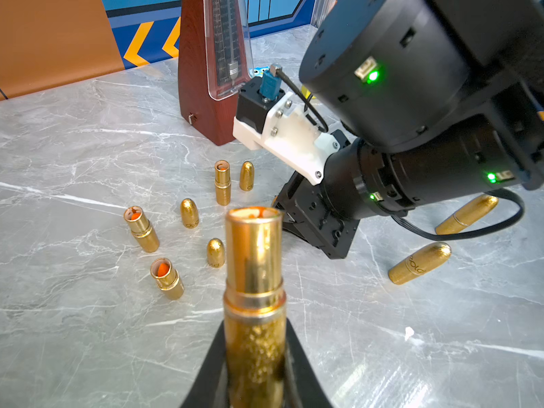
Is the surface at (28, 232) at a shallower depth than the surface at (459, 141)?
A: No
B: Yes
A
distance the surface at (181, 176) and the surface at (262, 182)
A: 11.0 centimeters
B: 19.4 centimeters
A
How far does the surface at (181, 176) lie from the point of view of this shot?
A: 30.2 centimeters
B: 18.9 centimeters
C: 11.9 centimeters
A
